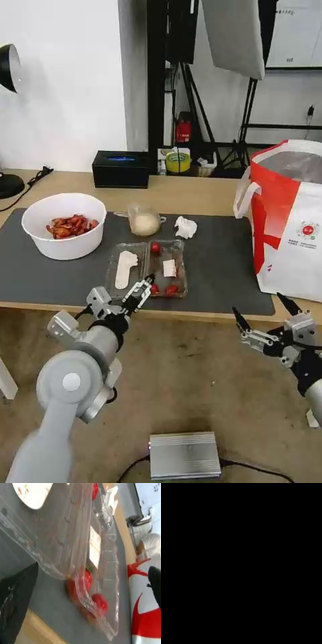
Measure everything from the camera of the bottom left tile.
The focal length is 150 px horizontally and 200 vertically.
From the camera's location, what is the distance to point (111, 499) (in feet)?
1.196

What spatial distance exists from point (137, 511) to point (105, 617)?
3597 mm

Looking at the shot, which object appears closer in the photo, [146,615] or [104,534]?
[104,534]

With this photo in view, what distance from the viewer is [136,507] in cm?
335.9

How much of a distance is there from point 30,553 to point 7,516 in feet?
0.095

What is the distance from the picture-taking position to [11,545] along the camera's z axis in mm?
117

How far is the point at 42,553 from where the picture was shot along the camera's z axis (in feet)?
0.478

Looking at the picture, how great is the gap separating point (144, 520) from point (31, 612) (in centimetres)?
264.2

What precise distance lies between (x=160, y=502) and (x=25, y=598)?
3.562m

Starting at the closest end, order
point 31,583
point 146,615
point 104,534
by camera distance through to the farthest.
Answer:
1. point 31,583
2. point 104,534
3. point 146,615

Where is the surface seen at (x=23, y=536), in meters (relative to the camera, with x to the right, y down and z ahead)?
(-0.051, -0.018, 0.129)

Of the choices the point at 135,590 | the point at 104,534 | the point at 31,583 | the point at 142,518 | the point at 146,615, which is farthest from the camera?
the point at 142,518

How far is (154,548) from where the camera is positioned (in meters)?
2.227

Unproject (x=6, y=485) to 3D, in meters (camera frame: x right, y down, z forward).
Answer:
(-0.063, -0.050, 0.125)

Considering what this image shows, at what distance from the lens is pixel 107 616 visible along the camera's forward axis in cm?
20.0

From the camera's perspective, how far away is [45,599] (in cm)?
13.7

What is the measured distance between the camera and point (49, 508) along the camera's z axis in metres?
0.170

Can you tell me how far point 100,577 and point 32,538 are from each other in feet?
0.414

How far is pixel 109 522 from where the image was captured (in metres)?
0.303

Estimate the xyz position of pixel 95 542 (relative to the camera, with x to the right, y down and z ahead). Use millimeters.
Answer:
(26, -27, 247)

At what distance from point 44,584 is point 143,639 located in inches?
11.98

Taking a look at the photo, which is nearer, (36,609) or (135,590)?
(36,609)

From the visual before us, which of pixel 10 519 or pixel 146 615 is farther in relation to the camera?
pixel 146 615
